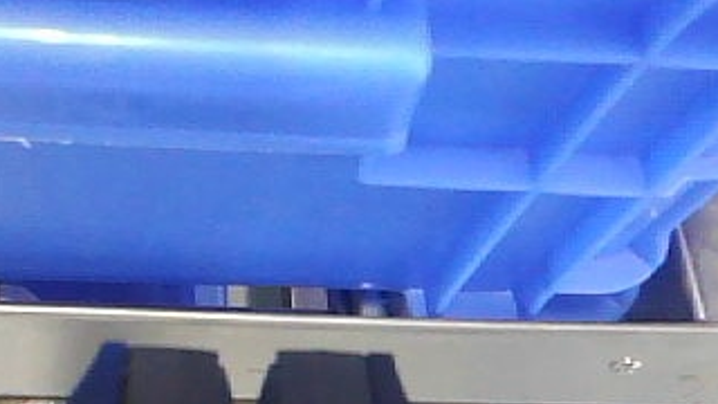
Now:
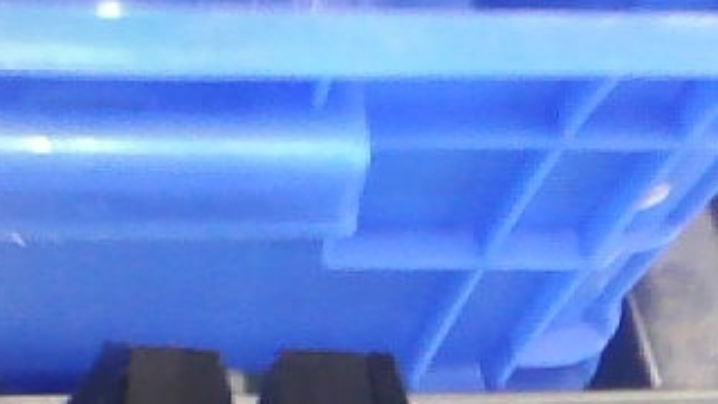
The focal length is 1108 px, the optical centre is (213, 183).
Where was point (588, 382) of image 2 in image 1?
[626, 312]
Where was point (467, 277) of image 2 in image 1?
[515, 199]
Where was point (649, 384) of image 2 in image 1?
[692, 317]
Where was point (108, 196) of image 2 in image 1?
[129, 98]
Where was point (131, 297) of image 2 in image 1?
[145, 205]
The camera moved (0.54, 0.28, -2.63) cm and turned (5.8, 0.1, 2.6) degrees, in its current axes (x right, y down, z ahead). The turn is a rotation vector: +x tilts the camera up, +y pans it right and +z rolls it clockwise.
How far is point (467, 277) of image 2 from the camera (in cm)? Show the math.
Same point in image 1: (515, 199)
Lens distortion: small
Corrected for the turn = (515, 199) rotated by (-5.8, -0.1, -2.6) degrees = (518, 298)
Shift in x = 518 - 467 = 51 px
Pixels from centre = 518 - 213 = 305 px
Depth = (focal length · move right - pixels from centre · move ahead) / shift = (1108 · 0.54 - 305 · (-2.63)) / 51 = (598.32 - (-802.15)) / 51 = 1400.47 / 51 = 27.5 cm
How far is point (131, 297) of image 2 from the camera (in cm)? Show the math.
Same point in image 1: (145, 205)
Lens distortion: small
Corrected for the turn = (145, 205) rotated by (-5.8, -0.1, -2.6) degrees = (146, 321)
Shift in y = 321 - 297 = 24 px
Pixels from centre = 321 - 183 = 138 px
Depth = (focal length · move down - pixels from centre · move ahead) / shift = (1108 · 0.28 - 138 · (-2.63)) / 24 = (310.24 - (-362.94)) / 24 = 673.18 / 24 = 28.0 cm
